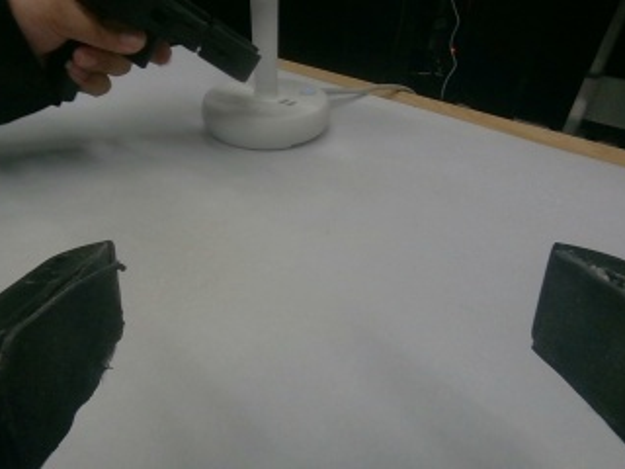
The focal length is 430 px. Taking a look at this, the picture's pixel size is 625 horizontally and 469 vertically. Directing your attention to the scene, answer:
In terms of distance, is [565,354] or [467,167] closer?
[565,354]

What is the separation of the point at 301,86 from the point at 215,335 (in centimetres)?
28.5

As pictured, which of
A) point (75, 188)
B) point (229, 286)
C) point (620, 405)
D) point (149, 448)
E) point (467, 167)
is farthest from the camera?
point (467, 167)

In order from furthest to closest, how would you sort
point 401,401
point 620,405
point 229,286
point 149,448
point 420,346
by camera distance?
point 229,286 > point 420,346 > point 401,401 > point 149,448 > point 620,405

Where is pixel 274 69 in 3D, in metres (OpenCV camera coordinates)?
(-0.034, -0.144, 0.369)

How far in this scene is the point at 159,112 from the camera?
423 millimetres

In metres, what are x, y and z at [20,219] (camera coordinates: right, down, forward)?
(-0.192, -0.010, 0.264)

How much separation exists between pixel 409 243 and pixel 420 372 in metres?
0.10

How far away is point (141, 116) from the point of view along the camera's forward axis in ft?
1.35

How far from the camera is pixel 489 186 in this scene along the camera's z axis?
0.33m

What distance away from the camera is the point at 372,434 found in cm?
16.7

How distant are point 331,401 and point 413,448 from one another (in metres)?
0.04

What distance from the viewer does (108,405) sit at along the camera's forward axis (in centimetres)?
16.7

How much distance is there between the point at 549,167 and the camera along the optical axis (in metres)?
0.36

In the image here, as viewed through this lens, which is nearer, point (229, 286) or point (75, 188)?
point (229, 286)

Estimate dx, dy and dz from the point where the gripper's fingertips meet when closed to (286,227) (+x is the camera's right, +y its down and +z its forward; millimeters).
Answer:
(-18, -11, 162)

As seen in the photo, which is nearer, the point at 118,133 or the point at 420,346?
the point at 420,346

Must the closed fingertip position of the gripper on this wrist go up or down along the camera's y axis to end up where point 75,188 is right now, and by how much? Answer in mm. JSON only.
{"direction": "up", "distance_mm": 40}

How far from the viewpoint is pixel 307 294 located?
0.23 metres

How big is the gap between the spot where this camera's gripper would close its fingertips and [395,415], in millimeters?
96

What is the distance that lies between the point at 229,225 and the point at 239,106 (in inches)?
5.43

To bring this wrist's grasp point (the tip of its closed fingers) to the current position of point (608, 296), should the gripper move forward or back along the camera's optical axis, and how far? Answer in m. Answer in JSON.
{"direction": "back", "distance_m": 0.036}

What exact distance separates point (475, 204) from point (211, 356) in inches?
8.47

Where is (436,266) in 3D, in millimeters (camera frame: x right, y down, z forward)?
(71, 19, 251)

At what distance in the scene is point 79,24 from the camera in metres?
0.26

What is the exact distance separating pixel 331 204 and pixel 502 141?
20.0 cm

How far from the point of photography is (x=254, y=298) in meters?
0.22
